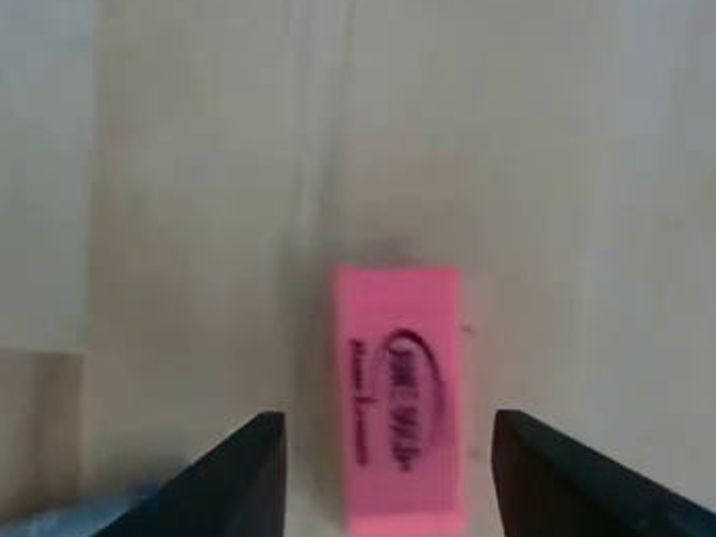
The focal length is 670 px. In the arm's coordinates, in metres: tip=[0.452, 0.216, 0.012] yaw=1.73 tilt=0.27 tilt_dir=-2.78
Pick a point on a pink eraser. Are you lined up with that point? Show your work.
Pink eraser: pixel (400, 398)
Spot straight below the gripper: (397, 423)
Offset right in the image ≈ 0.001 m
Offset up in the image ≈ 0.005 m
Image right, in the arm's axes = (cos(yaw), sin(yaw)) = (cos(1.73), sin(1.73)) = (-0.159, 0.987)
Image up, in the arm's axes = (-sin(yaw), cos(yaw)) = (-0.987, -0.159)
Move = offset right × image right + offset up × image up = 0.001 × (-0.159, 0.987) + 0.005 × (-0.987, -0.159) = (-0.005, 0.000) m
Goal = tip + move = (0.452, 0.216) + (-0.005, 0.000) = (0.447, 0.216) m
Distance to move = √((-0.005)² + 0.000²) = 0.005 m
Lined up (within 0.02 m)? 0.005 < 0.02, so yes
